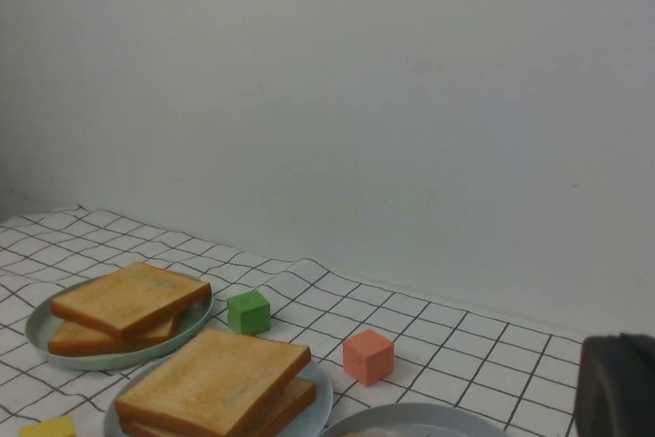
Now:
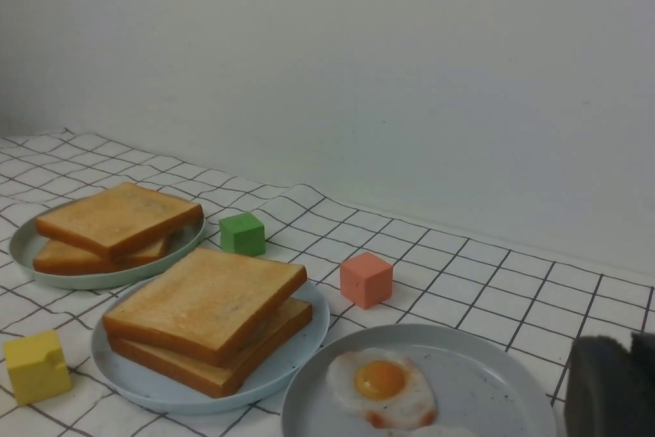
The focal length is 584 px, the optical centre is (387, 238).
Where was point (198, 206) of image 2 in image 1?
[207, 284]
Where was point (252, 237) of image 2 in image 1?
[258, 315]
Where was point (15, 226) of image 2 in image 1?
[30, 307]
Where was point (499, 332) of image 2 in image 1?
[498, 409]
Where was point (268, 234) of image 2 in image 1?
[273, 310]
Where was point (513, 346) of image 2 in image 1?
[512, 424]
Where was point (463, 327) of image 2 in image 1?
[462, 404]
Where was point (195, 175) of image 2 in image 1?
[204, 250]
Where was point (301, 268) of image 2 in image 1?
[305, 349]
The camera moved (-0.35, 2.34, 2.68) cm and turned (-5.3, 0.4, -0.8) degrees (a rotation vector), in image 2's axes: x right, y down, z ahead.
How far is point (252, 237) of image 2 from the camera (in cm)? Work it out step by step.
Same point in image 1: (258, 315)
Lens distortion: small
With the camera's turn undone = (258, 315) rotated by (5.3, -0.4, 0.8) degrees = (254, 259)
Disparity in y = 259 - 237 = 22 px
Pixels from centre = 259 - 238 = 21 px
Depth = (focal length × move down - pixels from centre × move ahead) / disparity = (584 × 2.34 - 21 × 2.68) / 22 = (1366.56 - 56.28) / 22 = 1310.28 / 22 = 59.6 cm
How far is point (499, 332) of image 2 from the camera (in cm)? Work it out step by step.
Same point in image 1: (498, 409)
Lens distortion: small
With the camera's turn undone = (498, 409) rotated by (5.3, -0.4, 0.8) degrees = (489, 353)
Disparity in y = 353 - 332 = 21 px
Pixels from centre = 353 - 238 = 115 px
Depth = (focal length × move down - pixels from centre × move ahead) / disparity = (584 × 2.34 - 115 × 2.68) / 21 = (1366.56 - 308.2) / 21 = 1058.36 / 21 = 50.4 cm
